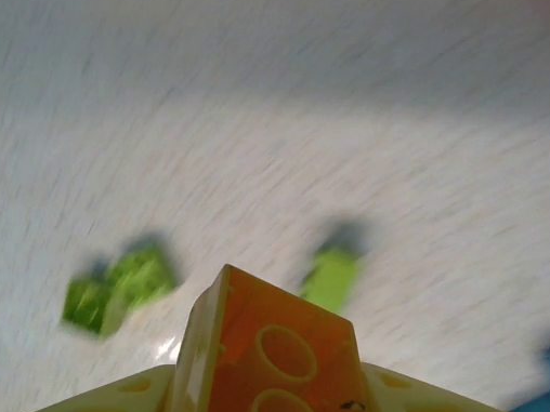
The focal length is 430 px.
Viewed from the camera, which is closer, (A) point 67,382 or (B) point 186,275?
(B) point 186,275

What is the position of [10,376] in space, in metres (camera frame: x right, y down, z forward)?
(-0.193, 0.125, 0.292)

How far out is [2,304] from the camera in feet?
0.95

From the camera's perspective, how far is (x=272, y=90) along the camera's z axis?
24.6 centimetres

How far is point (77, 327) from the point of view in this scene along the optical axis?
25.3cm

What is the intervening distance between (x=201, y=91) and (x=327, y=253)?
0.12m

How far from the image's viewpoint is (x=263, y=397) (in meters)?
0.07

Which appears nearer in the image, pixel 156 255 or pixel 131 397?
pixel 131 397

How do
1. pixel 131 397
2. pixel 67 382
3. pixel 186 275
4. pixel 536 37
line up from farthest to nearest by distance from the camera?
pixel 67 382
pixel 186 275
pixel 536 37
pixel 131 397

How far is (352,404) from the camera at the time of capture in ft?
0.24

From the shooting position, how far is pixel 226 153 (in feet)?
0.83

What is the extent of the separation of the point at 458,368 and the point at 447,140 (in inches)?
4.84

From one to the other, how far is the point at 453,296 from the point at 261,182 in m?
0.12

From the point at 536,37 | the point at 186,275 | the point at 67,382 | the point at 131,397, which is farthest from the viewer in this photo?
the point at 67,382

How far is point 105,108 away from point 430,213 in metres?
0.21

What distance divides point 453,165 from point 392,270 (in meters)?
0.06

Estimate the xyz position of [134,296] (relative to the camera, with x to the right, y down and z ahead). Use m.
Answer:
(-0.084, 0.054, 0.246)

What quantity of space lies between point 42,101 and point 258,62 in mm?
149

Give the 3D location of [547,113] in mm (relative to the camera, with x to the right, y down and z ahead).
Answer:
(135, -46, 217)

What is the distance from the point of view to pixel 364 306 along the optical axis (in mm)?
238

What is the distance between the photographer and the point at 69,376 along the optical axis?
0.921 ft

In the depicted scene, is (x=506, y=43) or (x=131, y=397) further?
(x=506, y=43)

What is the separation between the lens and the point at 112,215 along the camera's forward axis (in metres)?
0.27
